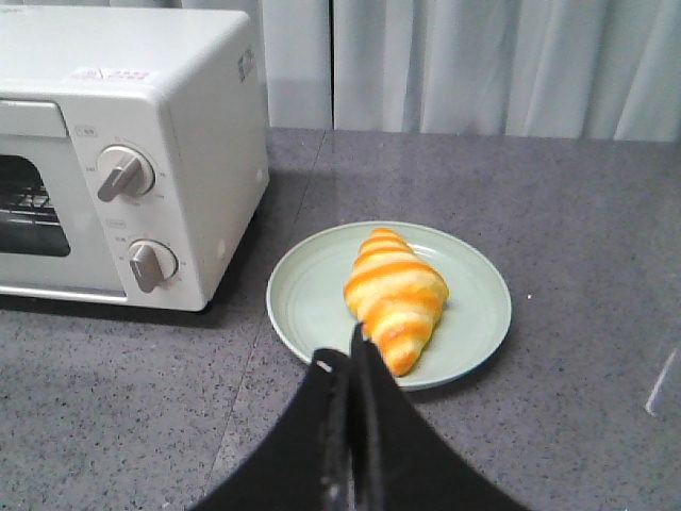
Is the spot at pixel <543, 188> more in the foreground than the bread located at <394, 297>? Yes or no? no
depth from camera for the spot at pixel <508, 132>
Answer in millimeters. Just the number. 705
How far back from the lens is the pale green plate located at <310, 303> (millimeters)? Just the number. 441
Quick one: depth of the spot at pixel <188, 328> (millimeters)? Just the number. 427
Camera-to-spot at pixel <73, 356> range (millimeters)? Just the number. 405
